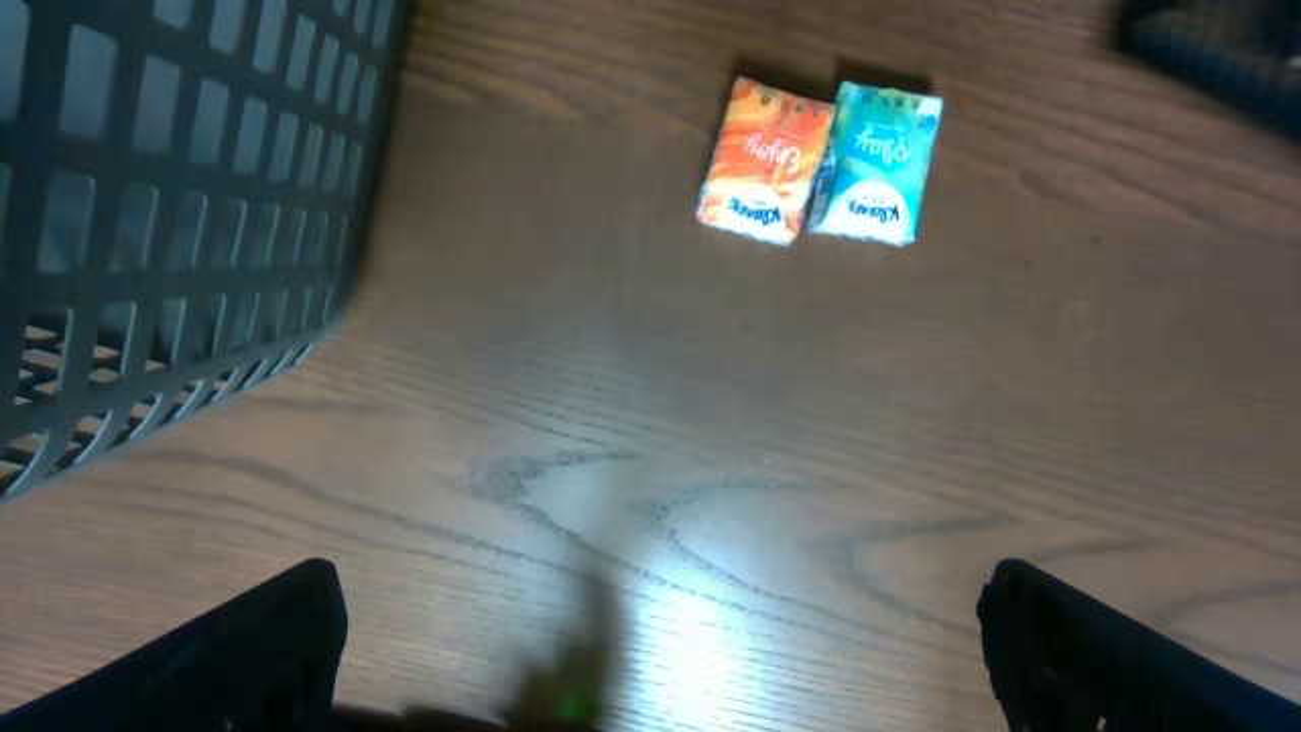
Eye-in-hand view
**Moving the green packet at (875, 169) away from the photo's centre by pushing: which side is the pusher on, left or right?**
left

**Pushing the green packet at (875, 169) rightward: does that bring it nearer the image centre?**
no

